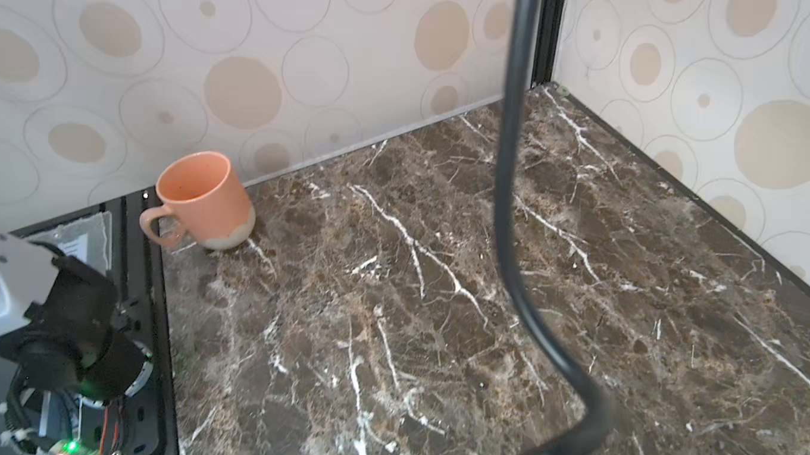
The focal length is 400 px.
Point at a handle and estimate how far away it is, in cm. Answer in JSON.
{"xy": [156, 213], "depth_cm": 47.7}
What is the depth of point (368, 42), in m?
0.639
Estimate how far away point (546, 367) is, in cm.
44.0
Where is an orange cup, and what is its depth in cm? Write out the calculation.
Position in the image: (204, 198)
Edge pixels: (196, 240), (201, 151)
Span in pixels = √((201 - 196)² + (240 - 151)²) = 89 px
Actual span ≈ 11.0 cm
Depth = focal length × actual span / span in pixels = 400 × 11.0 / 89 = 49.4 cm
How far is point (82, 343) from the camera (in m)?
0.343
